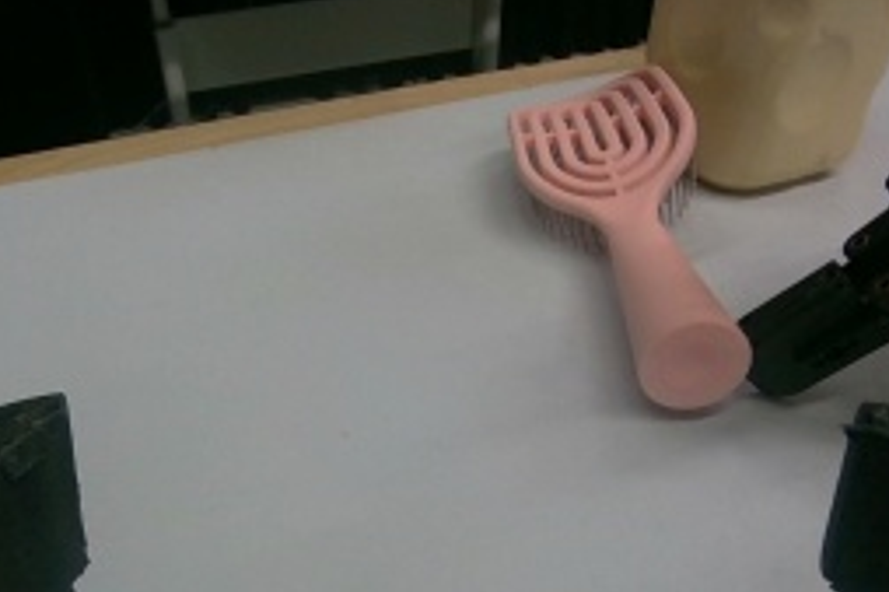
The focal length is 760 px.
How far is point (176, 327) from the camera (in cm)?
28.2
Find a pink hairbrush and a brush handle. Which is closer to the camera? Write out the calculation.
Pink hairbrush: pixel (607, 145), depth ≈ 32.2 cm
Brush handle: pixel (687, 341), depth ≈ 21.8 cm
Comparison: 21.8 < 32.2
Answer: brush handle
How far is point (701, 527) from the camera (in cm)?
20.2
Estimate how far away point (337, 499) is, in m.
0.213
